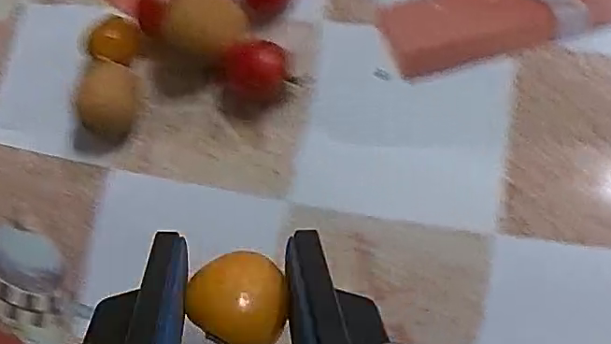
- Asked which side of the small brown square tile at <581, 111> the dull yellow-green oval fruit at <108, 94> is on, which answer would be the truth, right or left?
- left
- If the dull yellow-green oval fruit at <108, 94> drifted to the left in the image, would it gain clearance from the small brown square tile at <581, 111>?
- yes
